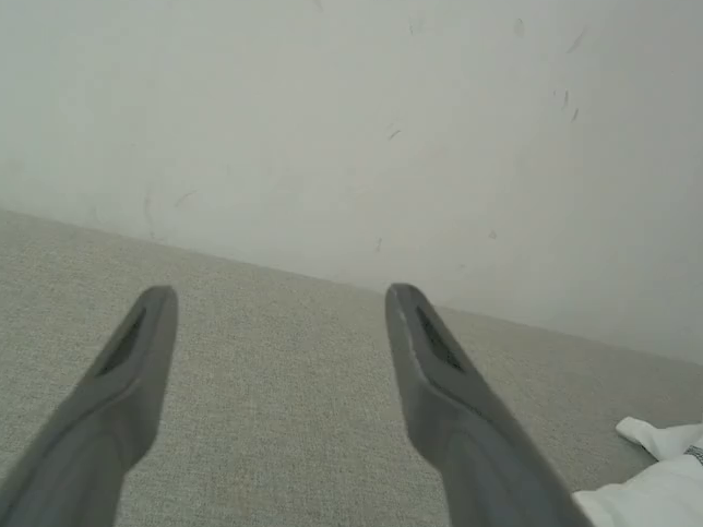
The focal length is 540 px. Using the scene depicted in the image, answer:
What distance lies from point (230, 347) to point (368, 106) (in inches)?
12.23

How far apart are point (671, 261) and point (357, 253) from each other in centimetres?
38.1

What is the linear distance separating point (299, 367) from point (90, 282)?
0.504ft

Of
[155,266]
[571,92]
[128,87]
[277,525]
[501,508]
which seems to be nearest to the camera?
[501,508]

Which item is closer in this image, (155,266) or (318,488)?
(318,488)

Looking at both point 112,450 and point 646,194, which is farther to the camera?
point 646,194

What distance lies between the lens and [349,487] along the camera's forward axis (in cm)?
26.5

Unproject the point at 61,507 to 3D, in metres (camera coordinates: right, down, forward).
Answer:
(-0.033, 0.028, 0.061)

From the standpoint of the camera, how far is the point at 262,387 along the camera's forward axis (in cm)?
30.7

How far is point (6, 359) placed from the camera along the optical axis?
264 millimetres

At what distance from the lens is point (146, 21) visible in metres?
0.472

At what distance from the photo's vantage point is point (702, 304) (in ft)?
2.360

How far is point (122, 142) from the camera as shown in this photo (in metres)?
0.522

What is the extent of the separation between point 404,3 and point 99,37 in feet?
0.949

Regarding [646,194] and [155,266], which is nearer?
[155,266]

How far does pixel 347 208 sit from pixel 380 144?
0.260 ft

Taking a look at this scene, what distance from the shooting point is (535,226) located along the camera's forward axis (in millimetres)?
632

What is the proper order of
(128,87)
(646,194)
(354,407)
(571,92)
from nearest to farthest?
(354,407) < (128,87) < (571,92) < (646,194)

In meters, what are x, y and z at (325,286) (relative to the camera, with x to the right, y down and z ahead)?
(-0.022, 0.019, 0.460)

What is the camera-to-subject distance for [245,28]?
48.8cm

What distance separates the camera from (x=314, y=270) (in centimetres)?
62.3

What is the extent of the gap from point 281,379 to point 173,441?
0.079 m

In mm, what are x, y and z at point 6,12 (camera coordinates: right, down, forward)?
(-317, -231, 449)
